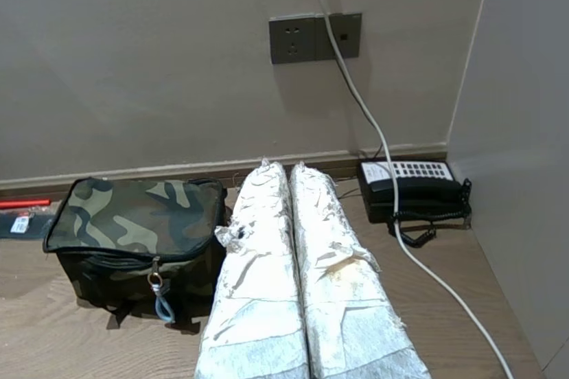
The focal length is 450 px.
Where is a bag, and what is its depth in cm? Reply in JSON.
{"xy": [130, 240], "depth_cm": 78.9}
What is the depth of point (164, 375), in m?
0.784
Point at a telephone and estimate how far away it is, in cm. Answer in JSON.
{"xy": [435, 198], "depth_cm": 94.3}
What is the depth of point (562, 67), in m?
0.625
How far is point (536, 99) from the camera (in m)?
0.690
